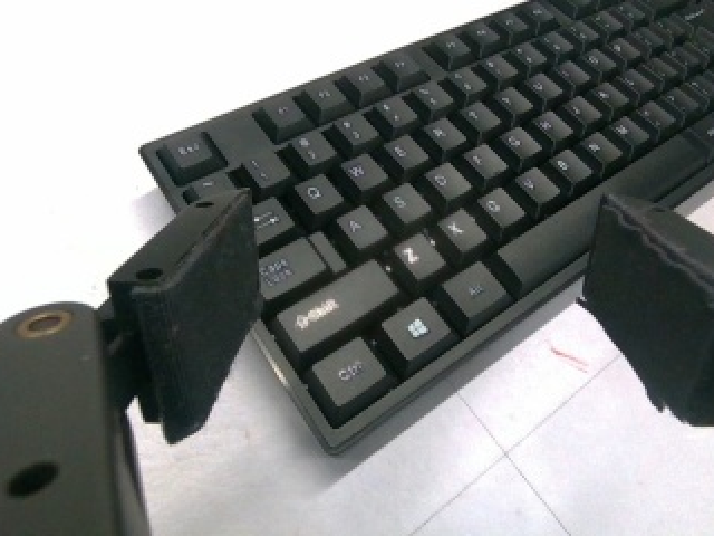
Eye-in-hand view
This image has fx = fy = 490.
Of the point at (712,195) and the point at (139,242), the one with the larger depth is the point at (712,195).
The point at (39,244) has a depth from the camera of 0.175m.
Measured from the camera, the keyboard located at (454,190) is 0.171m away.
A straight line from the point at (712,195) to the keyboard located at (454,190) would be 0.129m long.
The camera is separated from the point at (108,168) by 0.194m.
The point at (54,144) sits 0.199m from the camera.
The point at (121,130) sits 0.205m from the camera.
